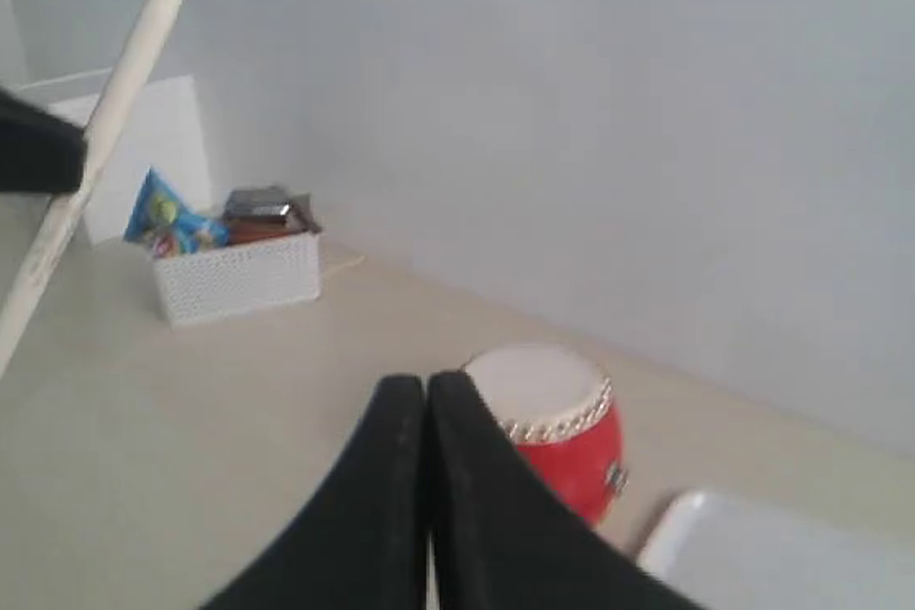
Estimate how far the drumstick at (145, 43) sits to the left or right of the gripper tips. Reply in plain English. Looks like 4.7 in left.
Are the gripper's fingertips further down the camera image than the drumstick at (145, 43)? Yes.
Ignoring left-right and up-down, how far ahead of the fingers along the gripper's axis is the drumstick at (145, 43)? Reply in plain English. Close to 10.7 in.
